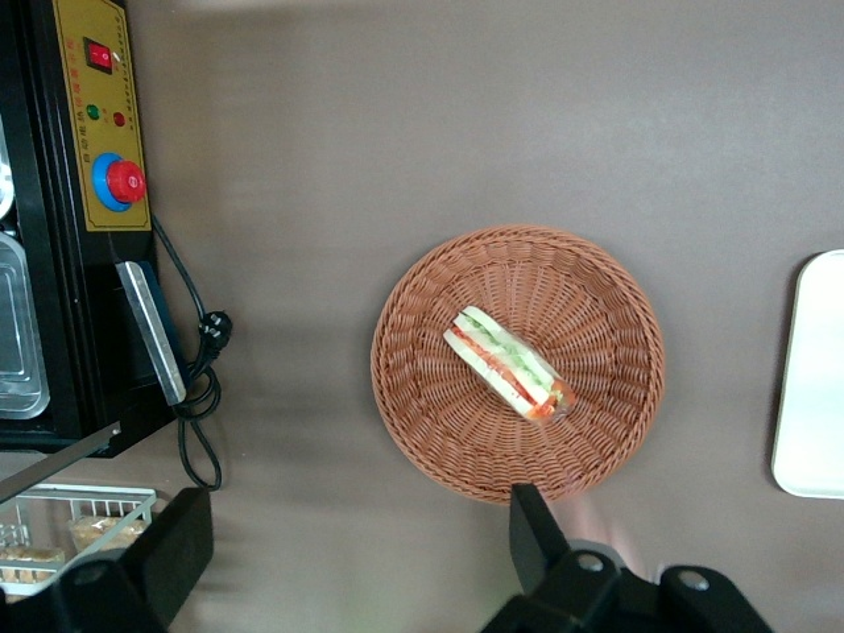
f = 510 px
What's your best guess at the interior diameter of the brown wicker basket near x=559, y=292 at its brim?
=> 273 mm
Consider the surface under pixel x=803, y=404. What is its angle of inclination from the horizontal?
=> 1°
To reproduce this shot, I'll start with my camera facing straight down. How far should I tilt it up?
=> 13°
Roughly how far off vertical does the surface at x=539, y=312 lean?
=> 87°
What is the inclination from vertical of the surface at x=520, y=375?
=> 41°
